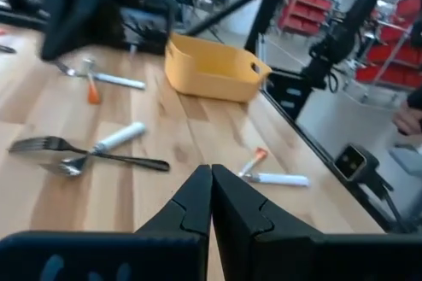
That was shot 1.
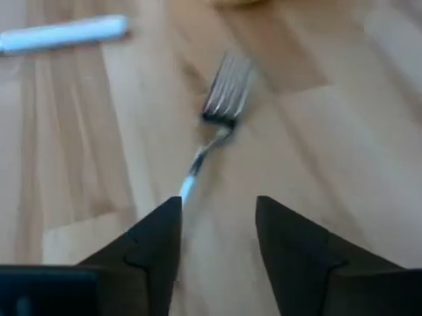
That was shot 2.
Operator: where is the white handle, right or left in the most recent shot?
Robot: left
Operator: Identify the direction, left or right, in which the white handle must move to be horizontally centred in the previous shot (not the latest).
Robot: right
